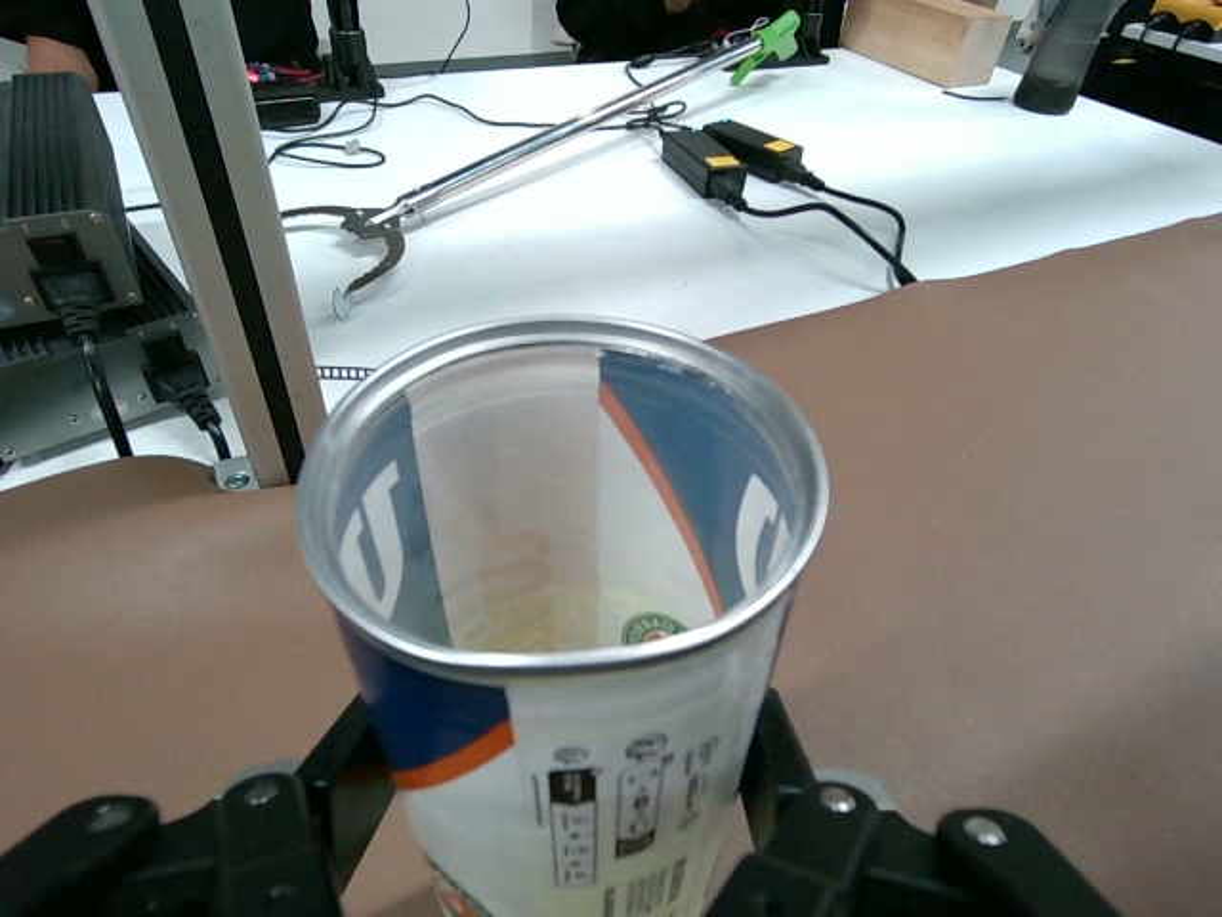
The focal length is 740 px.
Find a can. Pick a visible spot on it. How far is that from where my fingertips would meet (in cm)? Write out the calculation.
Where the fingertips would meet: pixel (570, 747), depth ≈ 16.4 cm
Can: pixel (573, 631), depth ≈ 19.4 cm
Forward = object depth - fingertip depth = 19.4 - 16.4 = 3.0 cm
Right of the fingertips ≈ -0.1 cm
Down from the fingertips ≈ -1.9 cm
Total distance = √(forward² + right² + down²) = √(3.0² + (-0.1)² + (-1.9)²) = 3.6 cm
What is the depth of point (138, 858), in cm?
10.2
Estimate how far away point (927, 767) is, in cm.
29.0
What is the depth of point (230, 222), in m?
0.279
